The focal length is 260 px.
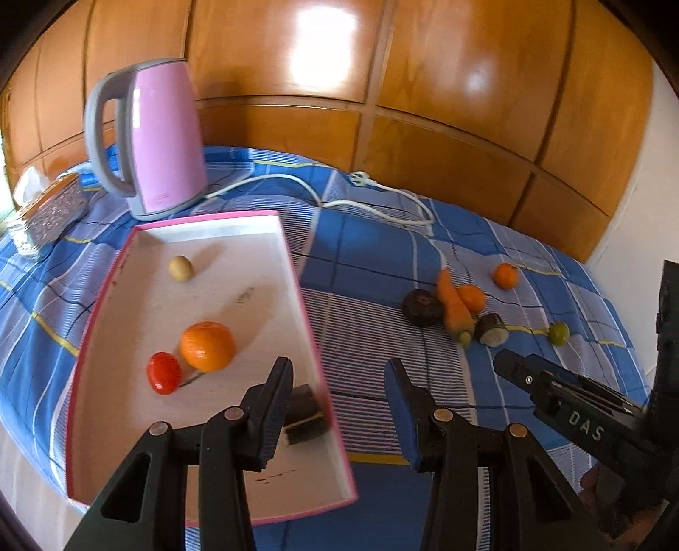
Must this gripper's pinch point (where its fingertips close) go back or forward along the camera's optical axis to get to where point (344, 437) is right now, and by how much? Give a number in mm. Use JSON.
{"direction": "forward", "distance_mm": 29}

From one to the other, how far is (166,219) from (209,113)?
275 millimetres

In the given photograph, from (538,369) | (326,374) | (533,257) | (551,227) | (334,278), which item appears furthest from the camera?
(551,227)

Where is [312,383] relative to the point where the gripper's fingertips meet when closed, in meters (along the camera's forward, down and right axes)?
(0.043, 0.027, -0.017)

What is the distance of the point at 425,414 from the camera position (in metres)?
0.077

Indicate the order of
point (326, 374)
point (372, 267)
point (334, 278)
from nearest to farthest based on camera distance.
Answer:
point (326, 374) < point (334, 278) < point (372, 267)

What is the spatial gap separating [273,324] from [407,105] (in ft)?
1.459

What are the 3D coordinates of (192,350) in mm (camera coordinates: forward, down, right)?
(153, 37, -96)

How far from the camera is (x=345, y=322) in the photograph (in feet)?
0.774

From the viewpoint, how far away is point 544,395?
89 millimetres

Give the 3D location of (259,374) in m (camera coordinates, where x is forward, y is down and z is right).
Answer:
(0.182, 0.059, -0.058)

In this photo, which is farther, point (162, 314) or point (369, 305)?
point (369, 305)

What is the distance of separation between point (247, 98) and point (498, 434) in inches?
22.64

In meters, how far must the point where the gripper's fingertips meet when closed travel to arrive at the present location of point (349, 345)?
0.089

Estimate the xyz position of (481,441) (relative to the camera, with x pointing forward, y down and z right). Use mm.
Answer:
(65, 47, 46)

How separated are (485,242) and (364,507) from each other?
1.398ft

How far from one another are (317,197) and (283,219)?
99mm

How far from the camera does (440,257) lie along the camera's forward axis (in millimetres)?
329

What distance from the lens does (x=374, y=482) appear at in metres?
0.138

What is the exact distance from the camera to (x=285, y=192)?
14.91 inches

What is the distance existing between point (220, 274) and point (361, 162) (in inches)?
14.48

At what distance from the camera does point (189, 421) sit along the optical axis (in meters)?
0.143

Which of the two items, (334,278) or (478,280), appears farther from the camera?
(478,280)

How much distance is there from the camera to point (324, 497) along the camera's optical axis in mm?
125

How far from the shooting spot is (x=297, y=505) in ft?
0.390

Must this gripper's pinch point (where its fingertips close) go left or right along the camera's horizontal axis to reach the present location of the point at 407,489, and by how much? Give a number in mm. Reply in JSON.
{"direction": "right", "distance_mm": 48}

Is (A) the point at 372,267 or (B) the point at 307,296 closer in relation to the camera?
(B) the point at 307,296
